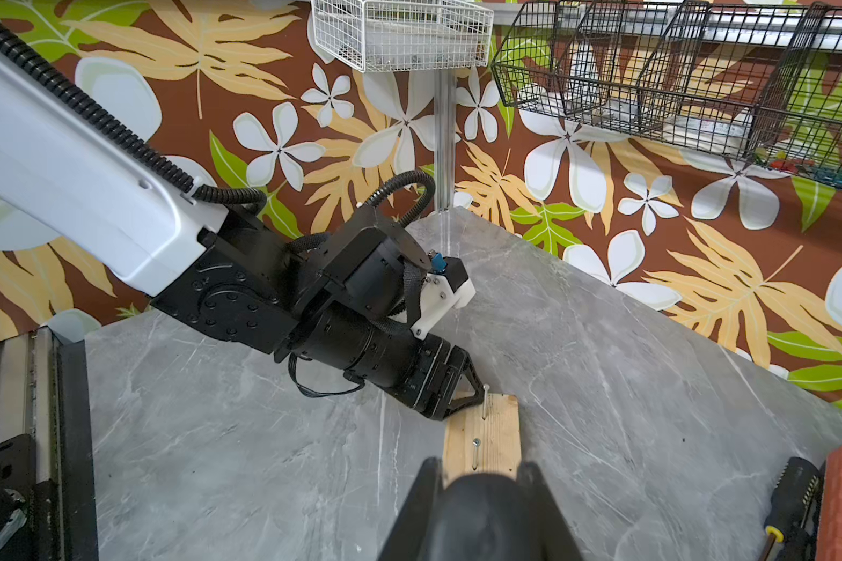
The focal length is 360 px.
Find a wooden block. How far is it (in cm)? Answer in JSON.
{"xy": [496, 429], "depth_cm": 37.9}
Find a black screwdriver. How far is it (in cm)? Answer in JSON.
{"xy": [800, 477], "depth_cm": 36.7}
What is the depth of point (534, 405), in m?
0.454
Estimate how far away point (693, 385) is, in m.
0.493
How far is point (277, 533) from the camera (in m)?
0.330
